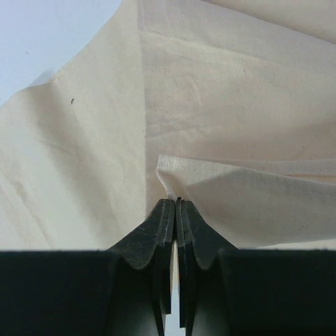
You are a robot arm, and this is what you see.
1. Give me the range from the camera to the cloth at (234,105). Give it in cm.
24.8 cm
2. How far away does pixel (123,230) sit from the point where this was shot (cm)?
36.0 cm
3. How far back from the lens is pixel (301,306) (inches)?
1.1 in
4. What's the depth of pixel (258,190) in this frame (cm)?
16.5 cm
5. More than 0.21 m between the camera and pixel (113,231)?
yep
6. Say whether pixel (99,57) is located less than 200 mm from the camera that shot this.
nope
